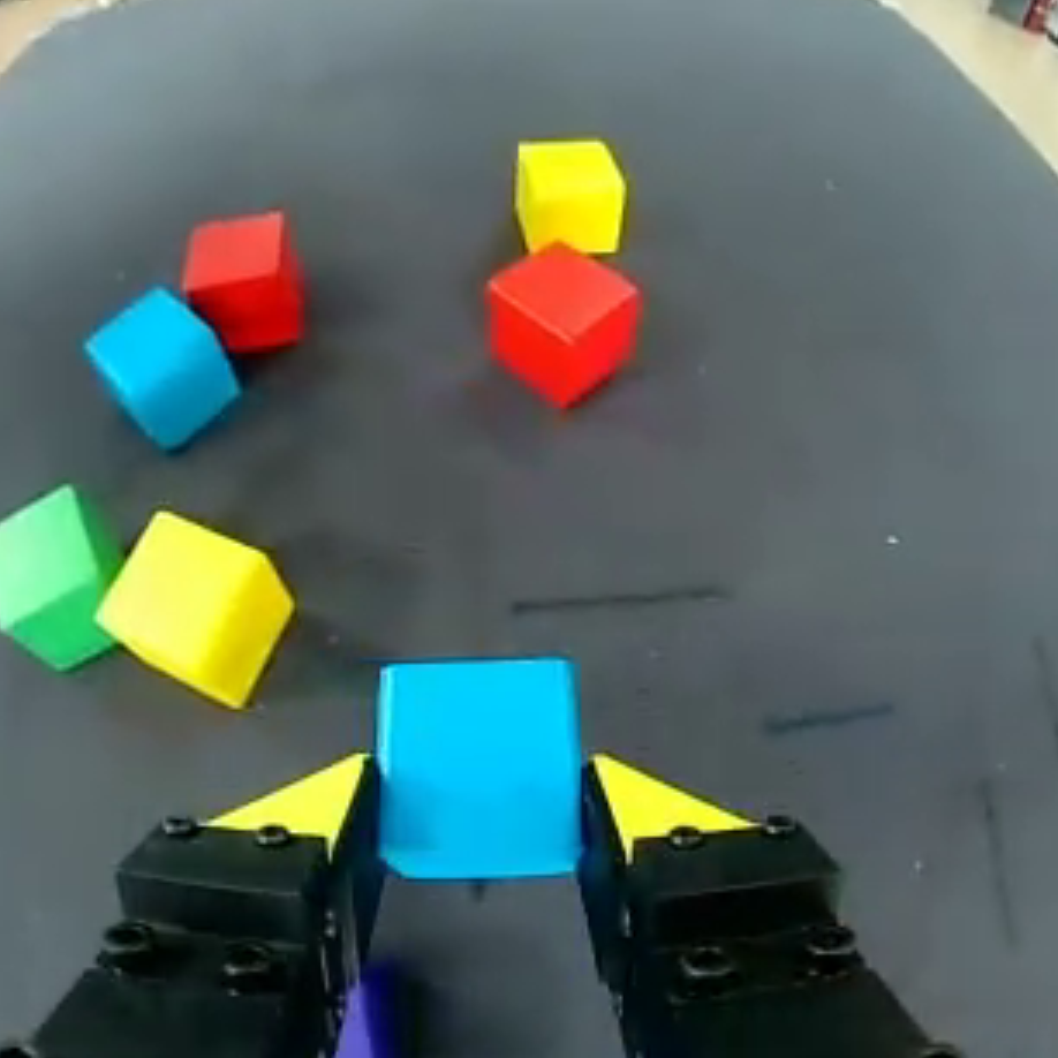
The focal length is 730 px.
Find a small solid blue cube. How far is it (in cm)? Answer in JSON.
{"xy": [478, 748], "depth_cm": 10.2}
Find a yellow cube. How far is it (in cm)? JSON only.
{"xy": [195, 603], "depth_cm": 14.4}
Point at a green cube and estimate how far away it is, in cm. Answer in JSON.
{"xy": [50, 558], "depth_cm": 14.8}
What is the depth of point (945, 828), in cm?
14.5
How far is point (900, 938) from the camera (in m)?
0.13
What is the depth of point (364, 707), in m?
0.16
